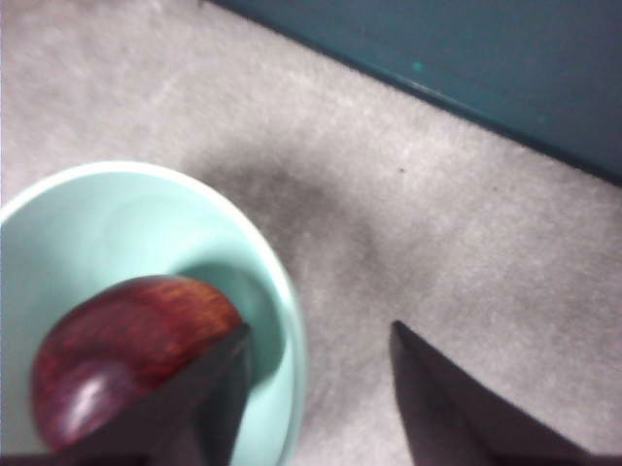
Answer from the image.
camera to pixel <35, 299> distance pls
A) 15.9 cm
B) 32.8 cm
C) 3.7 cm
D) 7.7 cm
A)
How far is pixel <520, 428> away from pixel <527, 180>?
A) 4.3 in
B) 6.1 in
A)
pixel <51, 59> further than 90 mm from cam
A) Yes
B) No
A)
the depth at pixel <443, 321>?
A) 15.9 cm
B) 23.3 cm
A)
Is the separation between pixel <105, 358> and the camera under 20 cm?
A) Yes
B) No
A)
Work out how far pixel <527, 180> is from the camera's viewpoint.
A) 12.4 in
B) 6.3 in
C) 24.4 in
B)
